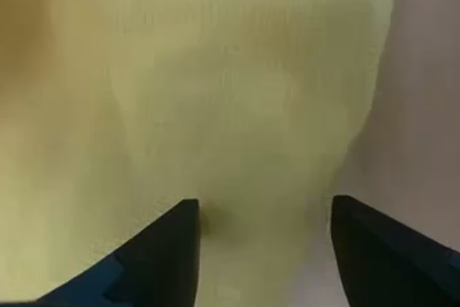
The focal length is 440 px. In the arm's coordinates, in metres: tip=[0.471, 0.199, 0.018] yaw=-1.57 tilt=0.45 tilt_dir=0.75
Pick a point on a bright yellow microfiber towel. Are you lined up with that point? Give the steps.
Bright yellow microfiber towel: at (125, 40)
Where the gripper would land: (266, 213)
Offset right in the image ≈ -0.034 m
Offset up in the image ≈ 0.045 m
Image right, in the arm's axes = (cos(yaw), sin(yaw)) = (cos(-1.57), sin(-1.57)) = (0.001, -1.000)
Image up, in the arm's axes = (-sin(yaw), cos(yaw)) = (1.000, 0.001)
Move = offset right · image right + offset up · image up = -0.034 · (0.001, -1.000) + 0.045 · (1.000, 0.001) = (0.045, 0.034) m
Target = tip + move = (0.471, 0.199) + (0.045, 0.034) = (0.516, 0.233) m
Length of the move = √(0.045² + 0.034²) = 0.056 m
Lined up (within 0.02 m)? 0.056 ≥ 0.02, so no
